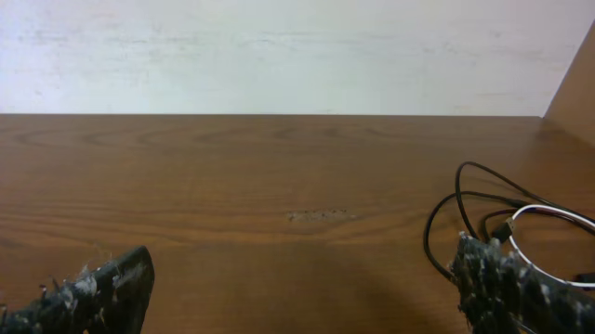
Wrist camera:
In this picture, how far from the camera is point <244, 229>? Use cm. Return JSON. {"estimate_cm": 34}
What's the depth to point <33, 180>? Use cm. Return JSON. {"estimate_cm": 41}
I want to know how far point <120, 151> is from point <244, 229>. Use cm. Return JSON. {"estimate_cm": 28}
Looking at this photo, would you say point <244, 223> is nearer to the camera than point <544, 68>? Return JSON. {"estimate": true}
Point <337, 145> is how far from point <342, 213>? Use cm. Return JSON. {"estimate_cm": 18}
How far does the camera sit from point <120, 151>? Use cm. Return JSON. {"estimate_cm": 48}
